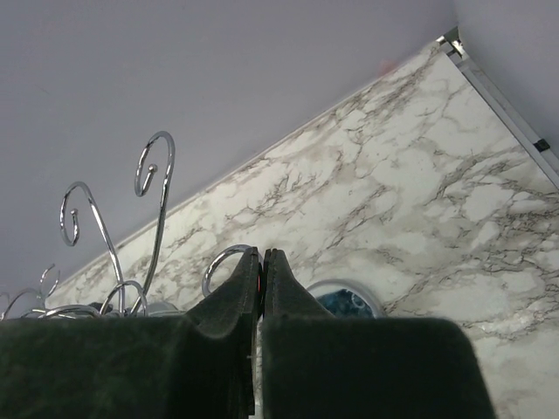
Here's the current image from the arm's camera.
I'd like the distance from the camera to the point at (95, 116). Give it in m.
about 0.531 m
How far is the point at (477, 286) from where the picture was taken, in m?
about 0.399 m
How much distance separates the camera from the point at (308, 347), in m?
about 0.031 m
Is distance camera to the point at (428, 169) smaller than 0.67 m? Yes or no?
yes
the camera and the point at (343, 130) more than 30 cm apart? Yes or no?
yes
